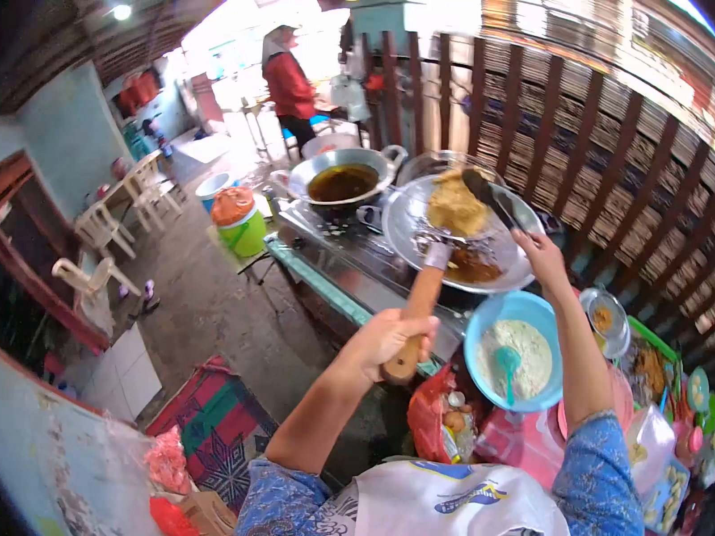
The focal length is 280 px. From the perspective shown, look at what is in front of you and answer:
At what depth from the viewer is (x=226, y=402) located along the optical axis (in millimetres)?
1296

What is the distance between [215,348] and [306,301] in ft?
2.774

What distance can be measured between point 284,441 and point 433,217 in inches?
19.06

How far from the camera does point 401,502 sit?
0.637 feet

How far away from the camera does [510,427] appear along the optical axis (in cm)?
47.2

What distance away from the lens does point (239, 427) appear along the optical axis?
3.923 ft

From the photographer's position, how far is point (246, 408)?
127.0 centimetres

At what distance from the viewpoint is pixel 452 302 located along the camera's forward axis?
0.674 meters

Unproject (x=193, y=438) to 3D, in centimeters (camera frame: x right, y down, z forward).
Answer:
(-97.4, 97.6, 116.0)

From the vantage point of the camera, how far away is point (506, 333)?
0.593 meters

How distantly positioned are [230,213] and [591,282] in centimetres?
165.6

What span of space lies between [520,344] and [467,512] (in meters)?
0.506

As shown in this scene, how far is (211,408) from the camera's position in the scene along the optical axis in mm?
1264

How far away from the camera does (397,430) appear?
121.1 cm

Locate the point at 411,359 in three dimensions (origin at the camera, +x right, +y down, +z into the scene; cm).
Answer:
(5.6, 9.4, 26.8)

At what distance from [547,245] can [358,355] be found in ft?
1.031

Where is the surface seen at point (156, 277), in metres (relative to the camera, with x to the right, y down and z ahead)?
(-1.880, 0.069, 2.065)

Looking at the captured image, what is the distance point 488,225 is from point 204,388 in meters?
1.659
